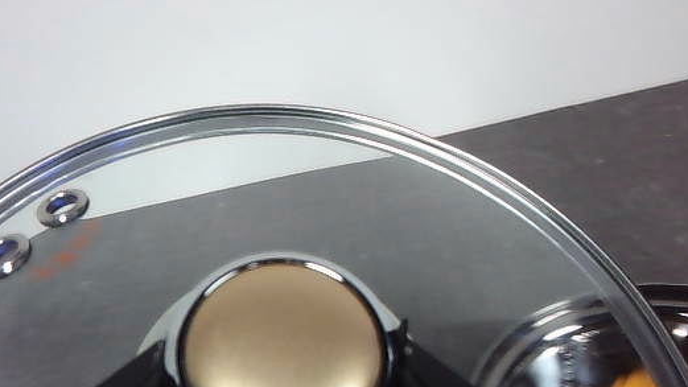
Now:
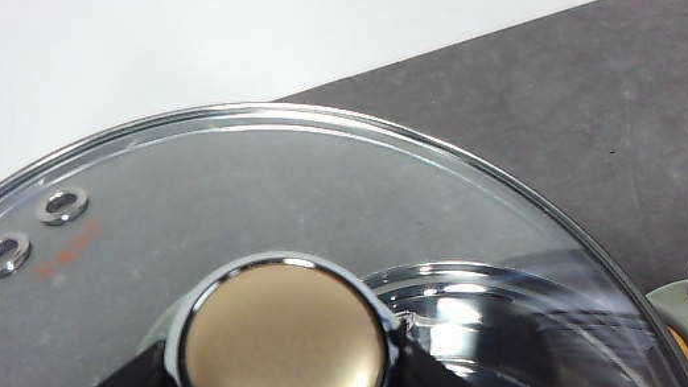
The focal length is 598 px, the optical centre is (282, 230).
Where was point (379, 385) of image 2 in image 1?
moved
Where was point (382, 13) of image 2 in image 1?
[615, 43]
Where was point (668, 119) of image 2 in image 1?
out of view
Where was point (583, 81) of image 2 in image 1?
out of view
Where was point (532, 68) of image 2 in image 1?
out of view
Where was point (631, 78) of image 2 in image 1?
out of view
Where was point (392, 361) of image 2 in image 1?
on the gripper
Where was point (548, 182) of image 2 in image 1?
out of view
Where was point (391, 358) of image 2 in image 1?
on the gripper
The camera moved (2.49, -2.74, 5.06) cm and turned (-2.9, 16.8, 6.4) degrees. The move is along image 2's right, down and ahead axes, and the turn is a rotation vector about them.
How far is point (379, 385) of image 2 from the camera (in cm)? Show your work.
In image 1: it moved, so can't triangulate
Depth by eye ≈ 10.7 cm
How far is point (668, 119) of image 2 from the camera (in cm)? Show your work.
In image 1: out of view, so can't triangulate
Depth by eye ≈ 68.3 cm
